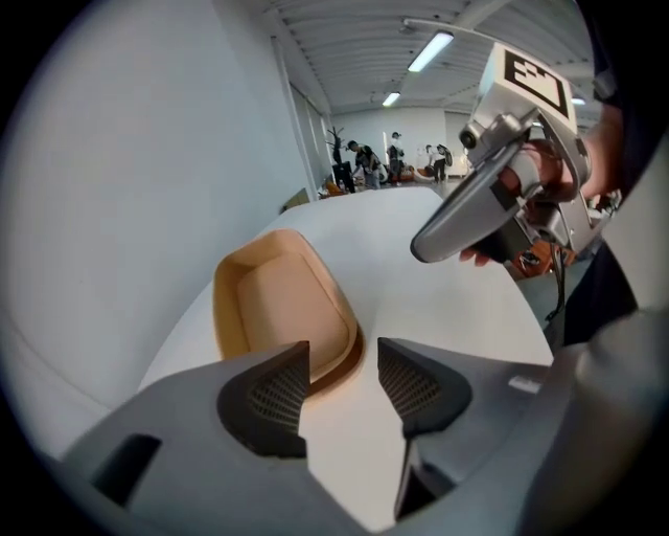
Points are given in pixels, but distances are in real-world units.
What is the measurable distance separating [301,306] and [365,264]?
0.424 feet

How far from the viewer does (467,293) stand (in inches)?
6.31

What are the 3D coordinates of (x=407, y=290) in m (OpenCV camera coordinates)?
(0.090, 0.030, 0.190)

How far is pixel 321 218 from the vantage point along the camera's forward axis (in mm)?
461

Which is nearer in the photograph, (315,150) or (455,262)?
(455,262)

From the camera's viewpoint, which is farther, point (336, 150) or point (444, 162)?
point (444, 162)

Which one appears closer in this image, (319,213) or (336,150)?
(319,213)

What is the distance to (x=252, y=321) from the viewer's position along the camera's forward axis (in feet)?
0.52

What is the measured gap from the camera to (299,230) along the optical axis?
0.42m

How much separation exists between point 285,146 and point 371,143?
4.15 m

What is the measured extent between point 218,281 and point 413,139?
5.77 m

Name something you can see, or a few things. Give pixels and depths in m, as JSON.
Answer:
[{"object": "container", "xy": [278, 305], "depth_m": 0.167}]

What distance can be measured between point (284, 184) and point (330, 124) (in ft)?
14.08

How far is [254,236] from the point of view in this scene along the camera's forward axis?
64.9cm

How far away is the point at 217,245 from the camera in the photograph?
449 mm

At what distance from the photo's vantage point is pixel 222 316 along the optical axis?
0.13 metres

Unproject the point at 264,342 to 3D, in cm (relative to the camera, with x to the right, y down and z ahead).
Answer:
(-7.4, 7.8, 14.5)

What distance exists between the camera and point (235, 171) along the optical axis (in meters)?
0.54
